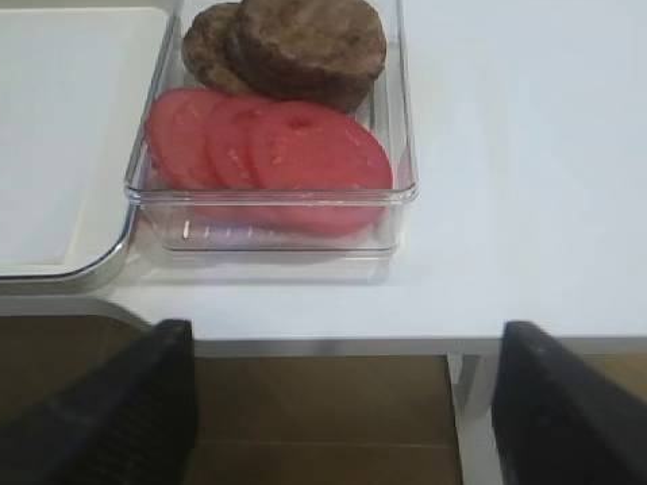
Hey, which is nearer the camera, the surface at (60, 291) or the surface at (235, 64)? The surface at (60, 291).
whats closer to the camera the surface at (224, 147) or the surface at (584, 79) The surface at (224, 147).
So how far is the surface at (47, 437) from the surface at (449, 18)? Approx. 44.0 centimeters.
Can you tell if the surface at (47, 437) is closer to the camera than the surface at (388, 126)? Yes.
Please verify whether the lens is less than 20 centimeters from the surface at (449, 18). No.
